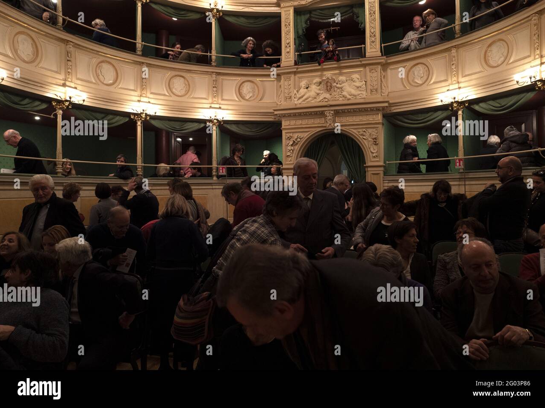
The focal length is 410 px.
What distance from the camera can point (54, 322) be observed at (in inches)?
84.2

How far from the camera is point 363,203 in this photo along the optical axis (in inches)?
153

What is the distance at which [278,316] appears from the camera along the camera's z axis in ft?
3.51

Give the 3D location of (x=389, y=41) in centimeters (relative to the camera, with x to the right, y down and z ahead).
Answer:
(360, -499, 1253)

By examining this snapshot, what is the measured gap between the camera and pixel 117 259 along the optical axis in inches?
123

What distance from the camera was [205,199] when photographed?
34.4 feet

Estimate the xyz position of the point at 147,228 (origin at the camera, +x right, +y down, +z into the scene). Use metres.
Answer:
(-1.25, 0.25, 4.07)

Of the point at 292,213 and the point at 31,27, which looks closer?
the point at 292,213

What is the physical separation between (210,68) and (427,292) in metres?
10.4

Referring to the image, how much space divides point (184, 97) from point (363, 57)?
4939 mm

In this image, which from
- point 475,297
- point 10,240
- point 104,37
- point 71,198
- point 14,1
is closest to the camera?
point 475,297

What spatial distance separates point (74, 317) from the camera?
2708 millimetres

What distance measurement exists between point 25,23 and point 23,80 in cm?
113

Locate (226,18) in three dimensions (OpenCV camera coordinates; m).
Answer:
(-1.34, -5.41, 11.88)

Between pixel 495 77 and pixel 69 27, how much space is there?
11.4 meters

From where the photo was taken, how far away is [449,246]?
369 centimetres

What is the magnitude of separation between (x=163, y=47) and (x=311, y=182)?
9134 mm

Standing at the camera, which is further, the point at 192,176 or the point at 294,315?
the point at 192,176

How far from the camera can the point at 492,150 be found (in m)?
8.54

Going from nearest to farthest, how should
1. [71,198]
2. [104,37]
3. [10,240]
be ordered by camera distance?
[10,240], [71,198], [104,37]

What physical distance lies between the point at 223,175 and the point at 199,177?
2.01ft

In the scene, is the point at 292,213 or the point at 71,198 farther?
the point at 71,198

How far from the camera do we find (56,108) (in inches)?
361
